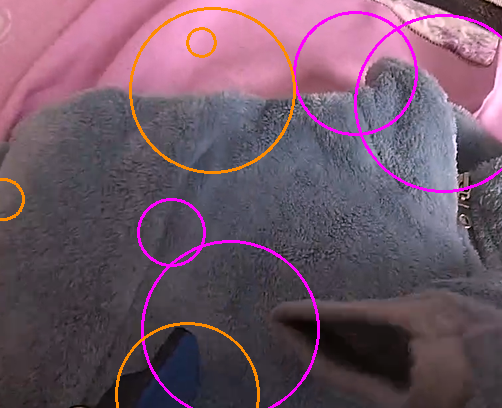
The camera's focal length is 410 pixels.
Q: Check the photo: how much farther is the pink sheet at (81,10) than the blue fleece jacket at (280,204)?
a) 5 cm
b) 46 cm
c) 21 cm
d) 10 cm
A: d
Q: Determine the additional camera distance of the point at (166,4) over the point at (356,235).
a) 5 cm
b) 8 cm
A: b
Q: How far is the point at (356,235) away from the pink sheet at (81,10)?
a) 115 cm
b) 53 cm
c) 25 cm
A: c
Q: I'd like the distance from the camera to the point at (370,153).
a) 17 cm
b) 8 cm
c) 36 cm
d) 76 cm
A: a
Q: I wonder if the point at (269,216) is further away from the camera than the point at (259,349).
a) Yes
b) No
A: a
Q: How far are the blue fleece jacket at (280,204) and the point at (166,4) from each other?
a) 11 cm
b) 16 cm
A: b
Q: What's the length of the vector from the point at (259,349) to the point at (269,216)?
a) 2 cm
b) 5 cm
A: b
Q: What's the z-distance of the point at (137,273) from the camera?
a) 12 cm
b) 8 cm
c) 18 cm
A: a
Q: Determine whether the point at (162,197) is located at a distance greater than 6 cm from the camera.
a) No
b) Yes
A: b
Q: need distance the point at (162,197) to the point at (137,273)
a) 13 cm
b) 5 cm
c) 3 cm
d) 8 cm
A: c
